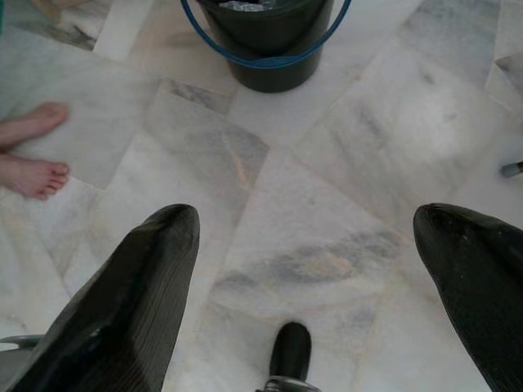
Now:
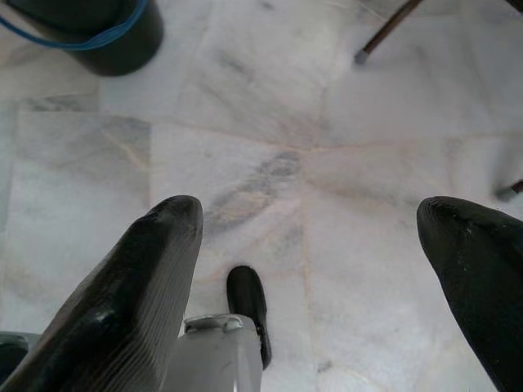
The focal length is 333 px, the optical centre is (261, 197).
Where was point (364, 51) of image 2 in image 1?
[517, 166]
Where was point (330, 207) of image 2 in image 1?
[412, 309]
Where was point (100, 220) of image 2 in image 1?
hidden
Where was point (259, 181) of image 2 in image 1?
[350, 250]
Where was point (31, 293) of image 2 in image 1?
[105, 255]
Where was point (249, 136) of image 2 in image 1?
[358, 201]
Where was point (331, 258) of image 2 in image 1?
[392, 361]
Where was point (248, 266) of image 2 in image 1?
[305, 327]
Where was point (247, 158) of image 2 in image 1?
[347, 221]
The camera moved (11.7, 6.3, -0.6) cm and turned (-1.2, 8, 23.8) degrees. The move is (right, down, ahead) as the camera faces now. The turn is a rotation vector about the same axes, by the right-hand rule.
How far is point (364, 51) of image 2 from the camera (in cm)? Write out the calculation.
Same point in image 1: (517, 166)
Lens distortion: small
With the camera's turn undone = (517, 166) rotated by (1.2, -8, -23.8) degrees = (420, 78)
Parallax in x = 420 - 364 = 56 px
Pixels from centre = 420 - 261 = 159 px
Depth = (focal length * move right - pixels from centre * move ahead) / parallax = (333 * 11.7 - 159 * (-0.6)) / 56 = (3896.1 - (-95.4)) / 56 = 3991.5 / 56 = 71.3 cm
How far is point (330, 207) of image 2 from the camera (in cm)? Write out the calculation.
Same point in image 1: (412, 309)
Lens distortion: small
With the camera's turn undone = (412, 309) rotated by (1.2, -8, -23.8) degrees = (388, 239)
Parallax in x = 388 - 330 = 58 px
Pixels from centre = 388 - 261 = 127 px
Depth = (focal length * move right - pixels from centre * move ahead) / parallax = (333 * 11.7 - 127 * (-0.6)) / 58 = (3896.1 - (-76.2)) / 58 = 3972.3 / 58 = 68.5 cm
